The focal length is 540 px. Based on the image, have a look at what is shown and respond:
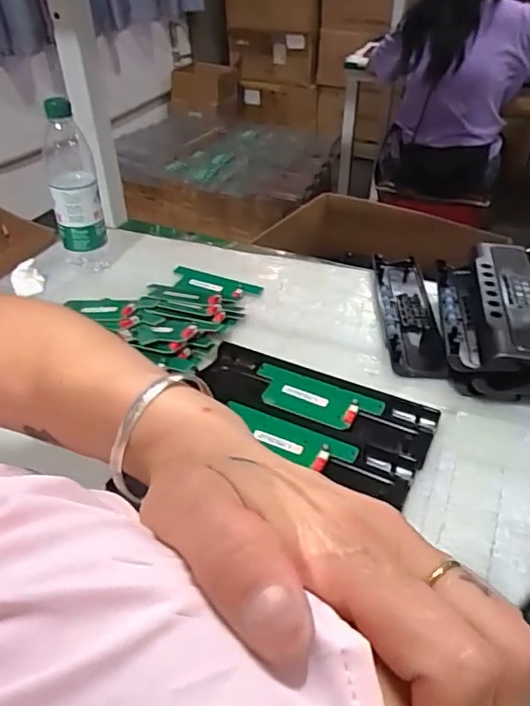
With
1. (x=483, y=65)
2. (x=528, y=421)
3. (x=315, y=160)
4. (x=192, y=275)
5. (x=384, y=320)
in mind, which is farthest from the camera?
(x=315, y=160)

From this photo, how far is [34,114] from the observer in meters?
2.206

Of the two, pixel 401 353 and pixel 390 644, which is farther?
pixel 401 353

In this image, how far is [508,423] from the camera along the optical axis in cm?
54.9

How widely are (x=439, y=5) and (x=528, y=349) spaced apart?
1386 mm

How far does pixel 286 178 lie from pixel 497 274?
1449mm

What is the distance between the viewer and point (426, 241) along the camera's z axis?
1.583m

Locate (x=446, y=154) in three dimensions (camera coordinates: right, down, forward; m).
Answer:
(0.538, -0.592, 1.609)

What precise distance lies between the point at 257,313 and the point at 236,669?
607 mm

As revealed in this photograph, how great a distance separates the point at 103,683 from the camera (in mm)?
99

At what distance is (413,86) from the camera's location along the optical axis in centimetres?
151.3

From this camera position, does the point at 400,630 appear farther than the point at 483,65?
No

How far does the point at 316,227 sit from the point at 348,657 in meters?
1.687

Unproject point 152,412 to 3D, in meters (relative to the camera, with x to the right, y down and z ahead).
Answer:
(-0.044, 0.023, 0.209)

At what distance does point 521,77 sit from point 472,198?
0.346 metres

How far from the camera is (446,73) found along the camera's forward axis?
4.624 feet

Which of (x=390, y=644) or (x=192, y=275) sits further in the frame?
(x=192, y=275)

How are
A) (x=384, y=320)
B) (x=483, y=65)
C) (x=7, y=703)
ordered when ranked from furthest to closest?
(x=483, y=65) > (x=384, y=320) > (x=7, y=703)

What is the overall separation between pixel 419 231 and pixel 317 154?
0.624 metres

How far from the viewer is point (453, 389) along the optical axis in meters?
0.583

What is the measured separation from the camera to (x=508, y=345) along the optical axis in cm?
51.4

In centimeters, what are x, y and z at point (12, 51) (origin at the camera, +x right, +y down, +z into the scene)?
(-90.8, -108.6, 194.6)

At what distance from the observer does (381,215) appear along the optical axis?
5.310ft
